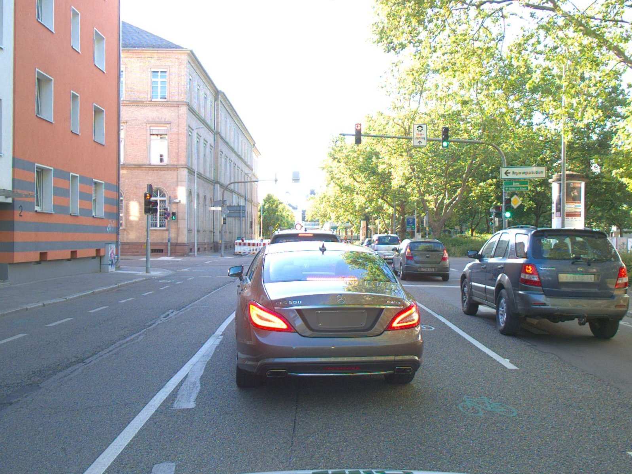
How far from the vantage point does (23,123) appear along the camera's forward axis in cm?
1853

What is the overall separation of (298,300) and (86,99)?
20.3 m

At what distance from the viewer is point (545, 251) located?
9570 mm

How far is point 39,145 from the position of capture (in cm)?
1954

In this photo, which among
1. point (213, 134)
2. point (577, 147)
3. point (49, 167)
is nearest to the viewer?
point (49, 167)

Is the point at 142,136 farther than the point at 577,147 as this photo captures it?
No

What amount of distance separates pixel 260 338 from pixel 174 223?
39794 millimetres

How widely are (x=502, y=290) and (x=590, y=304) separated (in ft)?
5.56

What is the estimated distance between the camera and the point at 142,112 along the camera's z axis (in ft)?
145

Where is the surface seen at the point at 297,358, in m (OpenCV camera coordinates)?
(-0.16, 1.00, 5.55)

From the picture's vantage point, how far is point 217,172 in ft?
186

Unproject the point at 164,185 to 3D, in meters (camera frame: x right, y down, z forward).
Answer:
(-10.50, -3.42, 44.34)

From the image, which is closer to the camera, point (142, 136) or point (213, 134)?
point (142, 136)

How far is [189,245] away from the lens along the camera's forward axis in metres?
45.0

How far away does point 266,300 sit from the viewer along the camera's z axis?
5.83 meters

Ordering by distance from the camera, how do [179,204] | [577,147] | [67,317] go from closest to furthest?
[67,317] < [179,204] < [577,147]

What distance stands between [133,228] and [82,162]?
21.7m

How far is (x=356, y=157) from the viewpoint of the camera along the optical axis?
240 feet

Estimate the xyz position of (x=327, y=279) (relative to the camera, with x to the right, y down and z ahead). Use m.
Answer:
(0.11, 0.38, 6.15)

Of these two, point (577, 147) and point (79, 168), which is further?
point (577, 147)

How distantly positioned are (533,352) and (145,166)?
38990mm

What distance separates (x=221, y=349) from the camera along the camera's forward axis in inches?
346

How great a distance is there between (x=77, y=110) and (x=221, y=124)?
121 feet
